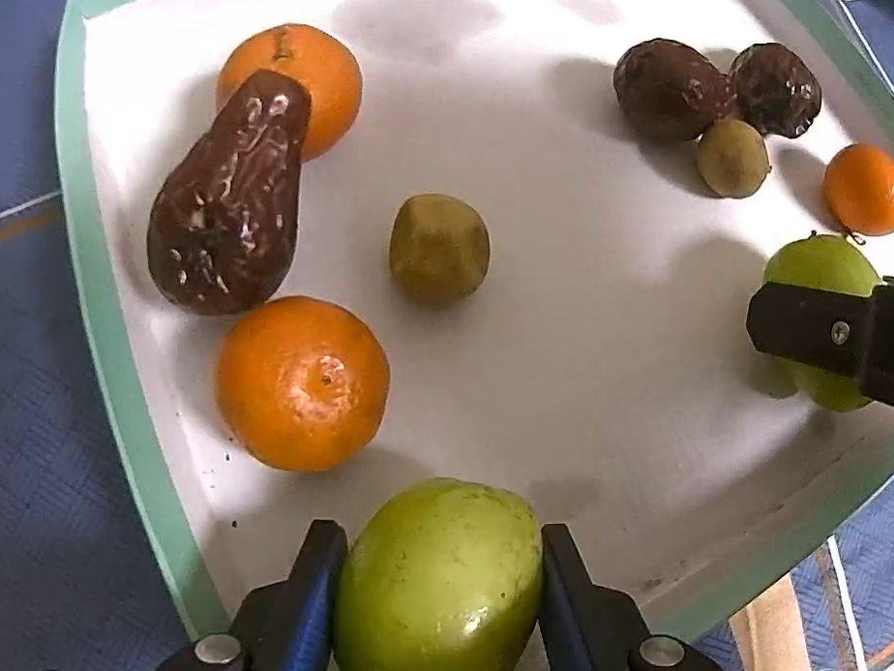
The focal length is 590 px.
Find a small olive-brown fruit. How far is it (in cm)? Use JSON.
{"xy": [439, 249], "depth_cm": 12.7}
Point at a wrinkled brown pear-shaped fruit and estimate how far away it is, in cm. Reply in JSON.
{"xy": [229, 203], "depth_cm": 11.1}
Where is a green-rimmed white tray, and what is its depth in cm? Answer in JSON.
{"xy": [104, 242], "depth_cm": 11.9}
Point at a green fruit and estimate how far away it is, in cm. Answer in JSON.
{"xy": [437, 610], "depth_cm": 9.0}
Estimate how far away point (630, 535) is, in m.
0.135
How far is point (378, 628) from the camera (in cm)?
9.0
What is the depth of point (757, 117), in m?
0.169
